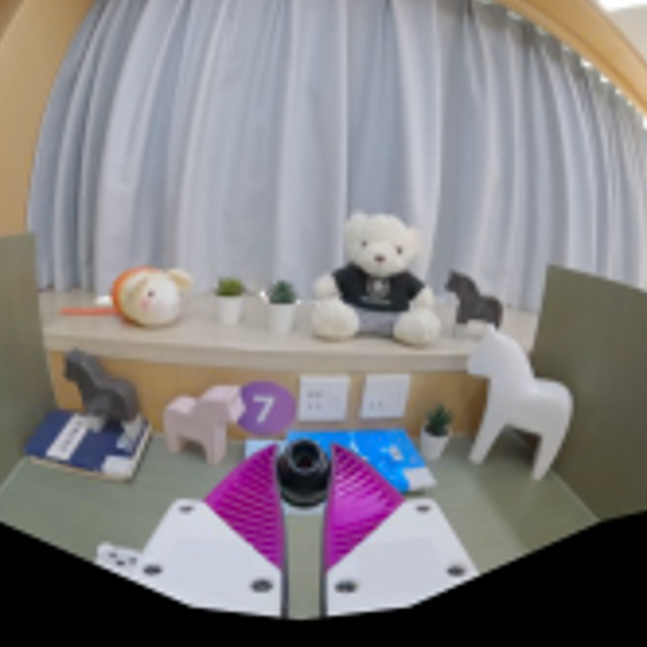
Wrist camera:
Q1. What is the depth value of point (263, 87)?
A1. It's about 0.851 m away.

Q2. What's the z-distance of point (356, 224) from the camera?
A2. That's 0.648 m.

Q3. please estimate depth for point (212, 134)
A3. 0.860 m.

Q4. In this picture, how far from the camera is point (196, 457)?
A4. I'd estimate 0.538 m.

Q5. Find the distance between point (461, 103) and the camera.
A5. Maybe 0.923 m.

